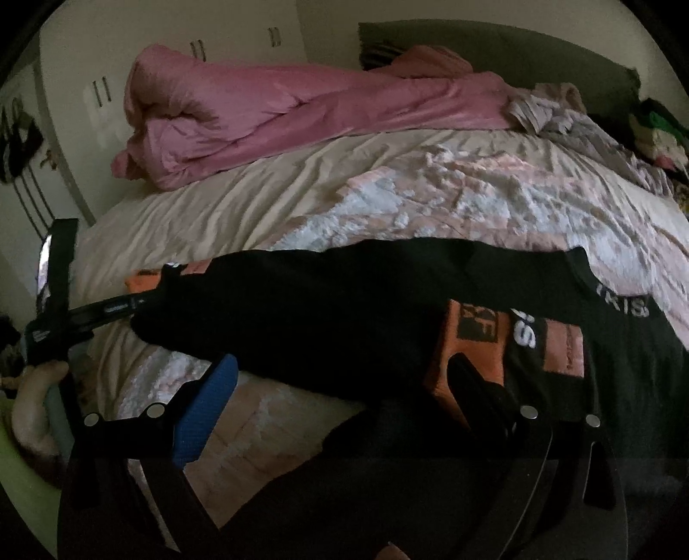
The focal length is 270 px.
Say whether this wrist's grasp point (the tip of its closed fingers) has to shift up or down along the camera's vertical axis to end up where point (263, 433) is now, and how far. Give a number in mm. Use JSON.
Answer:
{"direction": "down", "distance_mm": 61}

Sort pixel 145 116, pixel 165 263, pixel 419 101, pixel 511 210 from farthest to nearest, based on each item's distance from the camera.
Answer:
pixel 419 101 > pixel 145 116 > pixel 165 263 > pixel 511 210

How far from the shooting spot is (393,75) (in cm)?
114.2

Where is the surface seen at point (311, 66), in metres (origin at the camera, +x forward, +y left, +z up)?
(0.631, 0.099, 0.689)

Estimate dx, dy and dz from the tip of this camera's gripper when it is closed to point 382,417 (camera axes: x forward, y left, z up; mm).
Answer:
(3, -21, -38)

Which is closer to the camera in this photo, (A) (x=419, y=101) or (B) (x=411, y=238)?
(B) (x=411, y=238)

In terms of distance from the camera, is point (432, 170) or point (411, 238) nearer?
point (411, 238)

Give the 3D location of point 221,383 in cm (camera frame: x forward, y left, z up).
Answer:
(9.8, 5.1, -4.3)

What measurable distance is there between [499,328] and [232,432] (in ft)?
0.65

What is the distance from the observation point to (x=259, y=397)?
0.541 ft

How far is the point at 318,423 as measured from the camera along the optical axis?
15.0 cm

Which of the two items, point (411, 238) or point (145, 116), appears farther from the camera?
point (145, 116)

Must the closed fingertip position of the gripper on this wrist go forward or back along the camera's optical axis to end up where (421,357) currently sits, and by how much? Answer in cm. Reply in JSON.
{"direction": "forward", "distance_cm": 2.9}

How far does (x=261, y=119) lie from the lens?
1.830 ft

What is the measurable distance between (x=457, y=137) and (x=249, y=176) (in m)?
0.50

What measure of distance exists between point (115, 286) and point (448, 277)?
0.46 metres

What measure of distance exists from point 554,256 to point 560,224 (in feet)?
0.39

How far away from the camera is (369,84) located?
728mm

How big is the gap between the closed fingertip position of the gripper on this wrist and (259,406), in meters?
0.08

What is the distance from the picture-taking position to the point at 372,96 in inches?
24.10

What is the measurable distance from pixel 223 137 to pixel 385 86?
1.608 ft

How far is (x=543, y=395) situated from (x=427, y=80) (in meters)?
0.90

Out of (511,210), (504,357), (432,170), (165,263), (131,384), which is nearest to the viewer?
(504,357)

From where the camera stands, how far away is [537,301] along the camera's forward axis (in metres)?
0.17

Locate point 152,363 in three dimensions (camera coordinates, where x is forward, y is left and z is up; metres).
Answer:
(0.192, 0.177, -0.076)

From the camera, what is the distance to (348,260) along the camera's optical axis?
0.776ft

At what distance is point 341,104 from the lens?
612 millimetres
